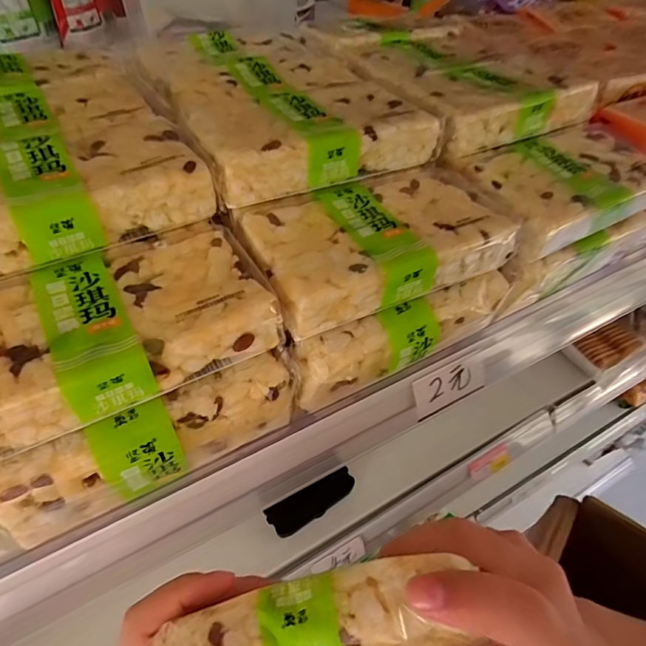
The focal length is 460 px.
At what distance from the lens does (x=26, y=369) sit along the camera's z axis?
0.624 ft

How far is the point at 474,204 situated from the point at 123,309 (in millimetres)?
218

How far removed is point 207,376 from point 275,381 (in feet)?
0.11

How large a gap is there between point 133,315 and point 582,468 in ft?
5.72

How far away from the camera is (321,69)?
1.223 ft

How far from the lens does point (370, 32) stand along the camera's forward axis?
1.416ft

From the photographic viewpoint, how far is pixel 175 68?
356mm

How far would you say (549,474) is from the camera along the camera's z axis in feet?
5.22

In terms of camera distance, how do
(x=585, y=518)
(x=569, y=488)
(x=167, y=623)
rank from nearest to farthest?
1. (x=167, y=623)
2. (x=585, y=518)
3. (x=569, y=488)

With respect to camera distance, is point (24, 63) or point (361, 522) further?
point (361, 522)

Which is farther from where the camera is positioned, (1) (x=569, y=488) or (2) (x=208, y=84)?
(1) (x=569, y=488)

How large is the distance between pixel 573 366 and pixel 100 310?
0.72 metres

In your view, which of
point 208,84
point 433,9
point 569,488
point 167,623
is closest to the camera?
point 167,623

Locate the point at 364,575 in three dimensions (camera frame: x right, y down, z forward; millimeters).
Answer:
(18, 108, 198)

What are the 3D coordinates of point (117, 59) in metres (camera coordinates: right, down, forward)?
(-0.164, -0.211, 0.370)

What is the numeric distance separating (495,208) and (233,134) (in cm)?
16.9

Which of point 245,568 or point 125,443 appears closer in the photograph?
point 125,443

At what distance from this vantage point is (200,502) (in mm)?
496

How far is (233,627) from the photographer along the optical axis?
196mm

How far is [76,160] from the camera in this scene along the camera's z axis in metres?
0.25

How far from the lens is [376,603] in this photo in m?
0.19

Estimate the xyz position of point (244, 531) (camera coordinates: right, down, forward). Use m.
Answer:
(-0.089, 0.234, 0.520)

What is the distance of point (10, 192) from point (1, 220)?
1.7 cm
